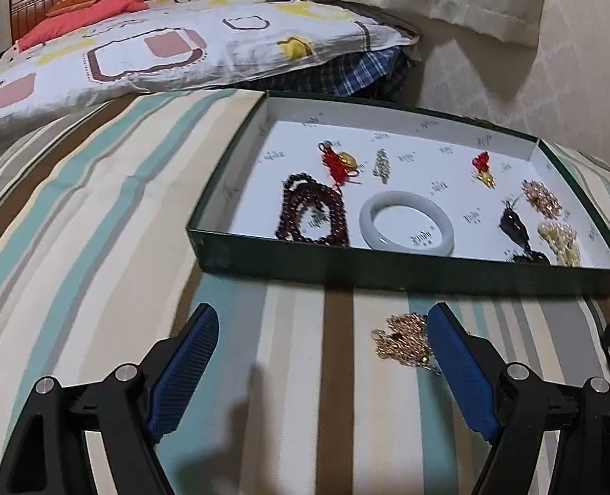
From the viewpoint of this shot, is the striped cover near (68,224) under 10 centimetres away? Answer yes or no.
no

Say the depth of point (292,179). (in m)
Point (292,179) sits about 0.224 metres away.

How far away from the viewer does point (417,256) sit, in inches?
It's roughly 6.0 inches from the lens.

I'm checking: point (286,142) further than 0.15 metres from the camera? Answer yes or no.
yes

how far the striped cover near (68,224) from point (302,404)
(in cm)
21.9 centimetres

